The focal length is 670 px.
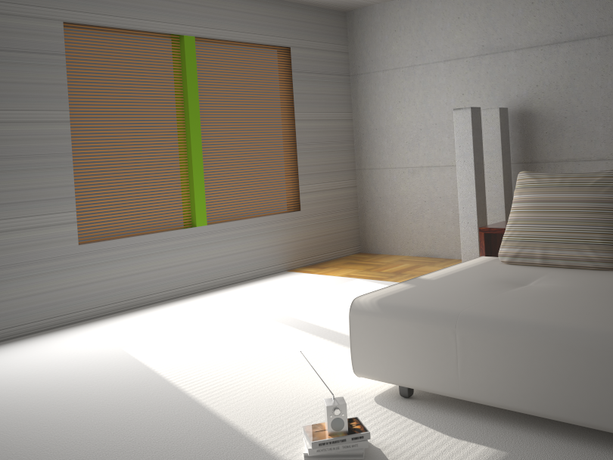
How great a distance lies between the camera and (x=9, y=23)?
5363 mm

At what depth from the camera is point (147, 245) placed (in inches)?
252

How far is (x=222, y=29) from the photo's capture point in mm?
6960

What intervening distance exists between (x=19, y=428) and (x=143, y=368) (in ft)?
3.22

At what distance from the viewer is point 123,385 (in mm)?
4211

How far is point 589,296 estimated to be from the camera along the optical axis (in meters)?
3.40

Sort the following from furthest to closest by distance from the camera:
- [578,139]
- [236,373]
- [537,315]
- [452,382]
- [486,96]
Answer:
[486,96]
[578,139]
[236,373]
[452,382]
[537,315]

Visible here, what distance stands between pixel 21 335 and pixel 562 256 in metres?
4.20

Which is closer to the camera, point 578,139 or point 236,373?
point 236,373

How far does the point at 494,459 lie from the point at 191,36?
5164 millimetres

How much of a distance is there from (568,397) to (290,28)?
5837 mm

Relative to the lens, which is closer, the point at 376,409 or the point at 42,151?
the point at 376,409

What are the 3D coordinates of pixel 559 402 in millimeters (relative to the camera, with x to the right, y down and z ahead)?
(1104, 751, 2963)

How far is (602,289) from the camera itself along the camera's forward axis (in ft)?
11.6

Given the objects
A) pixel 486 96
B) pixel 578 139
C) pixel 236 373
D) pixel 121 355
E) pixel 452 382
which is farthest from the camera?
pixel 486 96

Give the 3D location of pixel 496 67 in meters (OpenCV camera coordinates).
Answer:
(2.08, -1.77, 7.13)

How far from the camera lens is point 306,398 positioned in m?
3.76

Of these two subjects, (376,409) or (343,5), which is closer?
(376,409)

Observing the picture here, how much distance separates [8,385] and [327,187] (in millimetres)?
4670

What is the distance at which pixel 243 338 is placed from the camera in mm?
5065

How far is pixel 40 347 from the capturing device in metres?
5.23

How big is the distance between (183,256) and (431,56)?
12.0 feet

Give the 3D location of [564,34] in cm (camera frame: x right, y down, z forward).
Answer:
(263, -199, 657)
